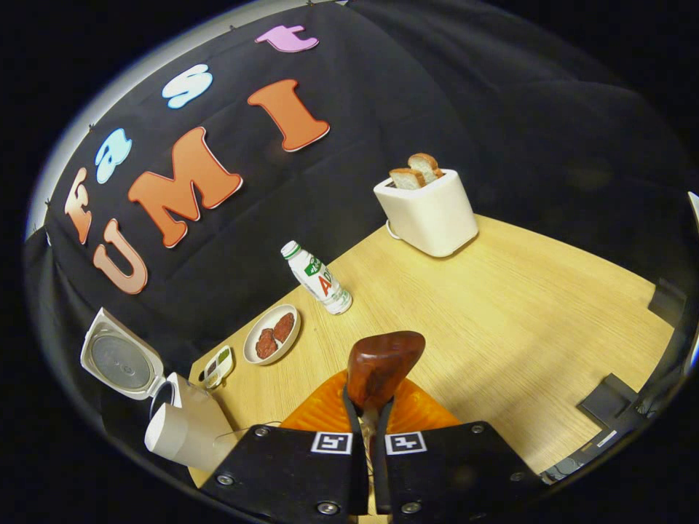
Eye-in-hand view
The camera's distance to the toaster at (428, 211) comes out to 37.9 centimeters.
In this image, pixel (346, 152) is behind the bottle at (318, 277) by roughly 21.2 centimeters.
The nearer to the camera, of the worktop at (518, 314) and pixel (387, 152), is the worktop at (518, 314).
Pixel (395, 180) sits 45.9 centimeters from the camera.
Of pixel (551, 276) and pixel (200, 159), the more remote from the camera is pixel (200, 159).
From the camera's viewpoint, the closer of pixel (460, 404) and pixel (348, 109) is pixel (460, 404).
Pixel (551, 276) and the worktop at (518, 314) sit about 9.3 centimeters from each other.
